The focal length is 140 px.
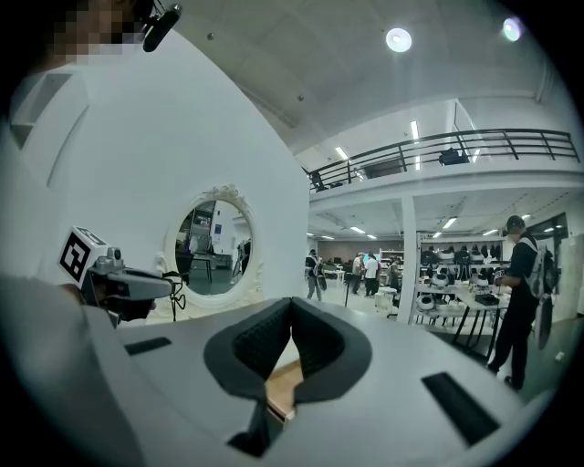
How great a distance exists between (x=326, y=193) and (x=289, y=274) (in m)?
2.64

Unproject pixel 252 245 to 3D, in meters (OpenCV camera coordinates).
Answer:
(-0.266, 0.096, 0.892)

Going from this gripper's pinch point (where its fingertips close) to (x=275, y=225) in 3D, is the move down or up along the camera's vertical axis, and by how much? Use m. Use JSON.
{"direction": "up", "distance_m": 0.096}

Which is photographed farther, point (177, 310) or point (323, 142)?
point (323, 142)

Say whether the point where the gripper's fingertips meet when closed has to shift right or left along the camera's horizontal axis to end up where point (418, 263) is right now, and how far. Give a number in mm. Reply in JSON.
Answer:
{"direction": "right", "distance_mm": 2142}

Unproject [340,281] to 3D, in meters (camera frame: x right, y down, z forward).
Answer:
(2.283, 2.365, 6.109)

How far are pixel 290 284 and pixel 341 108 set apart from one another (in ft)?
15.19

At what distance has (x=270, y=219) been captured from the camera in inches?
39.67

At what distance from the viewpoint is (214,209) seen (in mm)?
730

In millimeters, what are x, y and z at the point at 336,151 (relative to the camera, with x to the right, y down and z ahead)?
(1992, -3626, 5619)

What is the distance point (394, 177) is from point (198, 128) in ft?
9.70

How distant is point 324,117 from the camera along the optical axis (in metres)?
3.48

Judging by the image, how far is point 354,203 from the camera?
2.80m

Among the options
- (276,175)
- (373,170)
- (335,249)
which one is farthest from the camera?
(335,249)

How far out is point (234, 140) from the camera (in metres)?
0.80

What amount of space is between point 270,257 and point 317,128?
463.0 cm

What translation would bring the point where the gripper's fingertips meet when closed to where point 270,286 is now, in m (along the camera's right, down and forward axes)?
(-0.155, 0.359, 0.868)

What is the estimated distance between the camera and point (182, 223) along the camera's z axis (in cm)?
57.4

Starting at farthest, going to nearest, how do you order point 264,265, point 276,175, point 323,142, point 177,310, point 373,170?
point 323,142
point 373,170
point 276,175
point 264,265
point 177,310

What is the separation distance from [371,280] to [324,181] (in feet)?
12.58

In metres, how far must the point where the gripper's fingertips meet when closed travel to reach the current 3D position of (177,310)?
0.79

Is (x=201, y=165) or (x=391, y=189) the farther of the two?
(x=391, y=189)

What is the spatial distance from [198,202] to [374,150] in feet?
12.00

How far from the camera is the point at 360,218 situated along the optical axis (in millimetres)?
4444

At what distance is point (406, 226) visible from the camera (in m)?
2.01

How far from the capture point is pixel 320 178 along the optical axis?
3.91m
